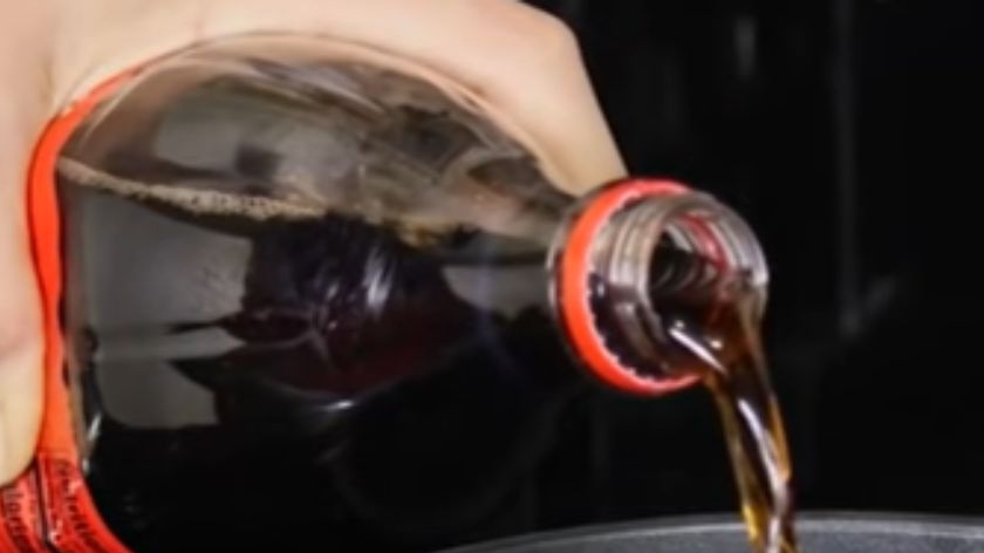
How far is point (x=429, y=20) from the red plastic ring on bottle at (x=582, y=292) (centimetres)?
12.2 centimeters
What depth does the camera see the red plastic ring on bottle at (centimetres)?
47.4 centimeters
How far does point (x=429, y=20) lie from the point of view of this shot (centimetres)?
58.2 centimeters
